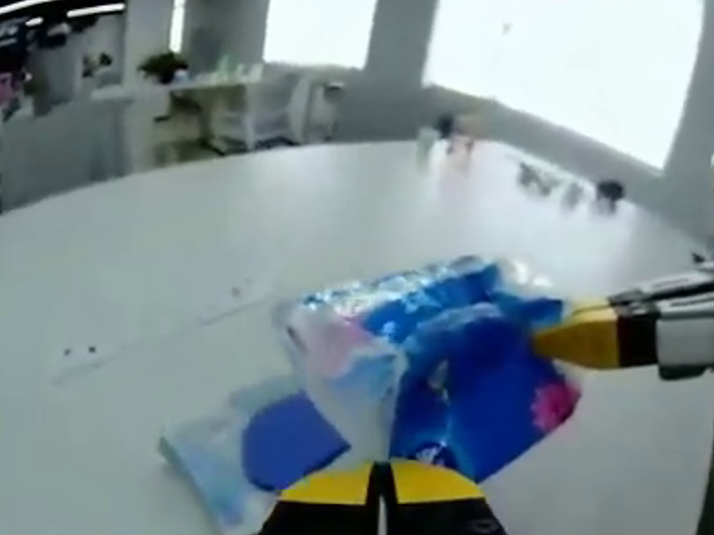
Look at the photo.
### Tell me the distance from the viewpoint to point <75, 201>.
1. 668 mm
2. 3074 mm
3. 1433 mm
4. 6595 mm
1.

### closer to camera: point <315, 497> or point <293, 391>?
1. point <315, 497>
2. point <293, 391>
1.

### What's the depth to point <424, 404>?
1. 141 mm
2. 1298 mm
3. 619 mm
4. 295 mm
1.

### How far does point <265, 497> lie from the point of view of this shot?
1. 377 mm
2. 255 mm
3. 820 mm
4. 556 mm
2.

